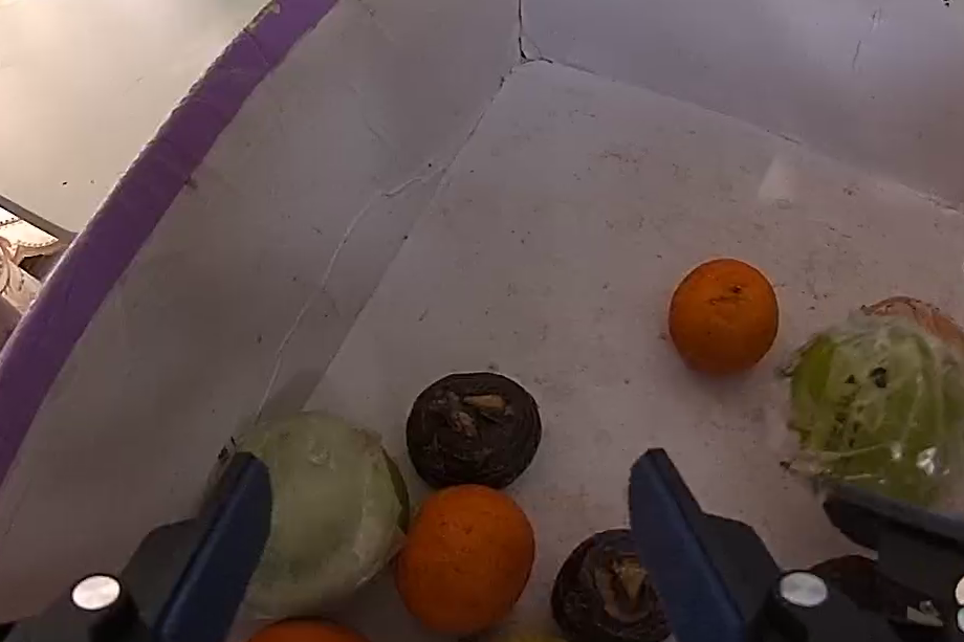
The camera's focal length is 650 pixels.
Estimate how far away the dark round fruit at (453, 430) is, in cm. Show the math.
Real size ≈ 4.2 cm
Endpoints: (406, 430), (542, 430)
Size in pixels = 542 - 406 = 136 px
Depth = focal length · real size / size in pixels = 650 · 4.2 / 136 = 20.1 cm
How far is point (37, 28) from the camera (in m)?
0.352
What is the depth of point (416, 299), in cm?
24.0
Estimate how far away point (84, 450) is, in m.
0.128
